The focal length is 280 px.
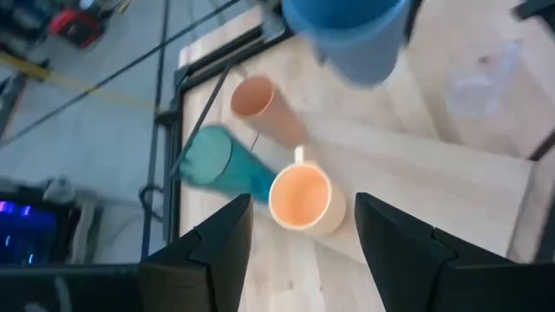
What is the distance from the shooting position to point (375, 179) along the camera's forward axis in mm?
403

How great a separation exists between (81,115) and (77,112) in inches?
5.11

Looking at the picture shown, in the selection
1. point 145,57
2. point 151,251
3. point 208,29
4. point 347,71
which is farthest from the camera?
point 145,57

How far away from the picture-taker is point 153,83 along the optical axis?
2.467m

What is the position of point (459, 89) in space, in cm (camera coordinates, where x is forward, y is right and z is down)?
(43.7, 28.1, -10.8)

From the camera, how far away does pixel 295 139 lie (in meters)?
0.470

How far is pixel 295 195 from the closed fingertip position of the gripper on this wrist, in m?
0.292

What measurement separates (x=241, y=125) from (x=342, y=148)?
26.7 cm

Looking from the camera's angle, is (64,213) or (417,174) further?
(64,213)

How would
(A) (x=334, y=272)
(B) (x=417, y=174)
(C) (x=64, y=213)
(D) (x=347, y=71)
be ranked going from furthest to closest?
(C) (x=64, y=213)
(A) (x=334, y=272)
(B) (x=417, y=174)
(D) (x=347, y=71)

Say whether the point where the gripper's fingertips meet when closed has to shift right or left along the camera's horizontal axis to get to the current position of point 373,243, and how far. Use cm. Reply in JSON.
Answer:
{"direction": "right", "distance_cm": 2.0}

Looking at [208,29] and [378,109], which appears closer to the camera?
[378,109]

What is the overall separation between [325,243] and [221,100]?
0.447 m

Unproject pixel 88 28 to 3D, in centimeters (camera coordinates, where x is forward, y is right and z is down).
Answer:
(342.4, -236.3, -161.2)

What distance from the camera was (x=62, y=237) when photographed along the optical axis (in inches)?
76.79

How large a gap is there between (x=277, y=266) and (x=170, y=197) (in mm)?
308

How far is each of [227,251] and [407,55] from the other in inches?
21.04

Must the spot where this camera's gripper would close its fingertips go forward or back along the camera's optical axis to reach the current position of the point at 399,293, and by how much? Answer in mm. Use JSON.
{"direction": "back", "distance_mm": 34}

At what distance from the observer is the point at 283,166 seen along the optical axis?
0.486 metres

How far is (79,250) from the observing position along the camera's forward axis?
193.5 centimetres

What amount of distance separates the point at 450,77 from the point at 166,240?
62.0 cm

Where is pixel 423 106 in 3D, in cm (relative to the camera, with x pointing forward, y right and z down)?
(45.3, 23.3, -8.5)

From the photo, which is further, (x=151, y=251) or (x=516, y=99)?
(x=151, y=251)

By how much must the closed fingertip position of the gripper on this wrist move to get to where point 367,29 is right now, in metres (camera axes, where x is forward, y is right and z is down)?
(0.065, 0.045, -0.100)

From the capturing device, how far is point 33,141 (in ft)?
10.607

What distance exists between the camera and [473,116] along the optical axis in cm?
41.3

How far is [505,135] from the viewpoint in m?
0.384
